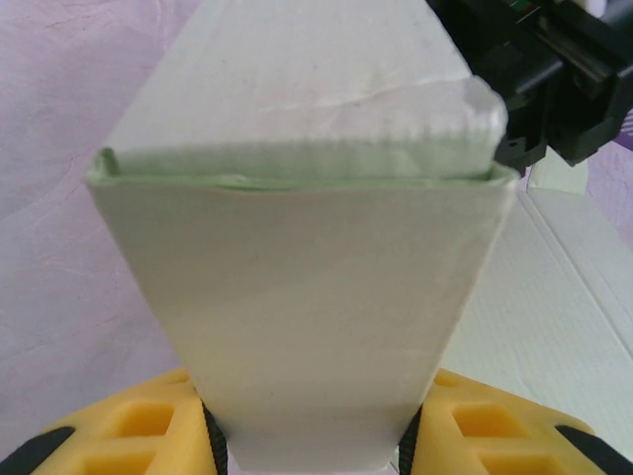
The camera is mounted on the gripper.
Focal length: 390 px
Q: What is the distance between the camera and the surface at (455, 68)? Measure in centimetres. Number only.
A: 4.4
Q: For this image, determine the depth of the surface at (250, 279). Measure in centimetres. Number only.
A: 4.6
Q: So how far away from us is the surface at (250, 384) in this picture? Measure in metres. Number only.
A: 0.063
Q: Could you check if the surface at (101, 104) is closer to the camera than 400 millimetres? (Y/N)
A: Y.
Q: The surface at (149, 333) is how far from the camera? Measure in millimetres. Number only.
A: 190
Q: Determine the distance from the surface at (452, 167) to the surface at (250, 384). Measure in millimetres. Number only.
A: 46
